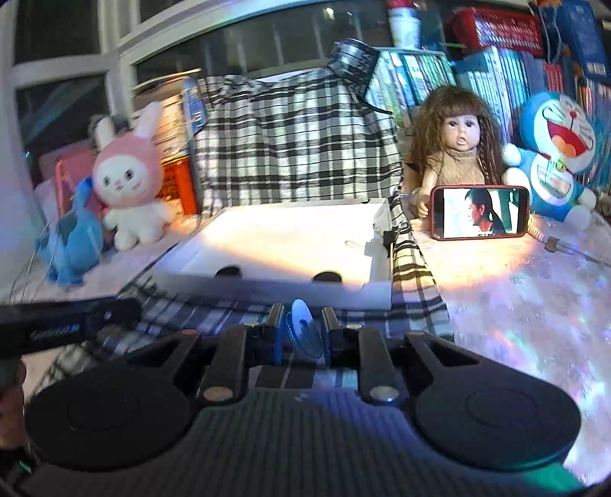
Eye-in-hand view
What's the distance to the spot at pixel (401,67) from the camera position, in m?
0.473 m
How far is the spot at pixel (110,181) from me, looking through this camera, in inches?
18.0 in
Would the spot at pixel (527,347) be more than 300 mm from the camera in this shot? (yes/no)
No
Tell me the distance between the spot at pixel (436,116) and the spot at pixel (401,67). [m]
0.193 m
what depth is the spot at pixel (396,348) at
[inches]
3.2 in
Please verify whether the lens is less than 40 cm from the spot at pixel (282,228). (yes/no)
No
